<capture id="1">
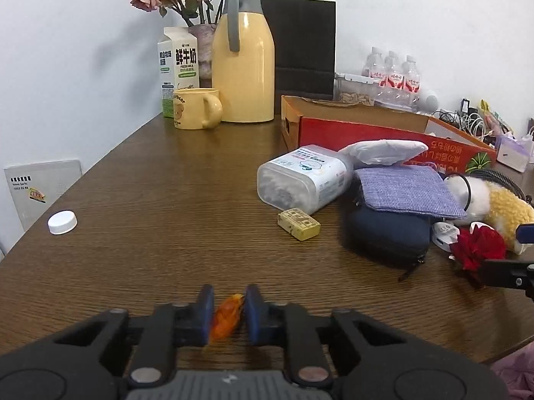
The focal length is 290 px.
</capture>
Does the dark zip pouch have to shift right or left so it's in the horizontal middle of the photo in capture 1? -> Left.
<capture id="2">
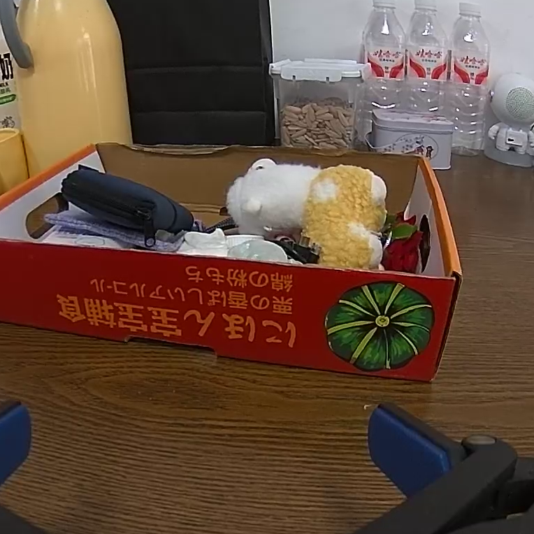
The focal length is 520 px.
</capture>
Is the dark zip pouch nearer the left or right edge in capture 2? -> Left.
